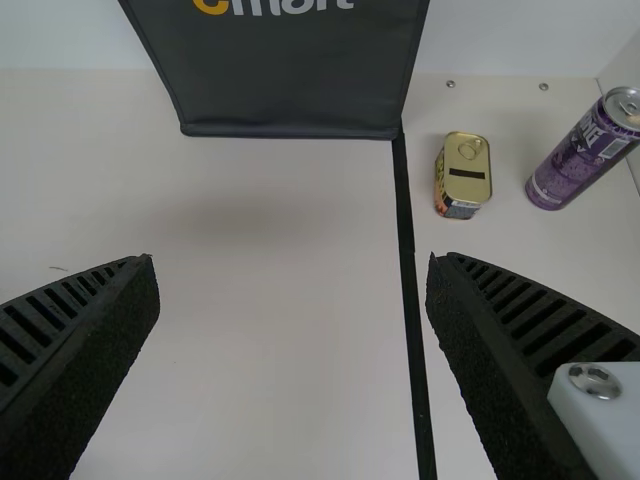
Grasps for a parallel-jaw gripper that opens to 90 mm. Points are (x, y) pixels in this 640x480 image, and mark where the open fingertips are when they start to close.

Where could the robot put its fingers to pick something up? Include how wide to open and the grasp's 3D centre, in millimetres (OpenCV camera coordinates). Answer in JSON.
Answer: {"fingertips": [[423, 180], [490, 214]], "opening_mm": 90, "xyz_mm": [167, -52, 482]}

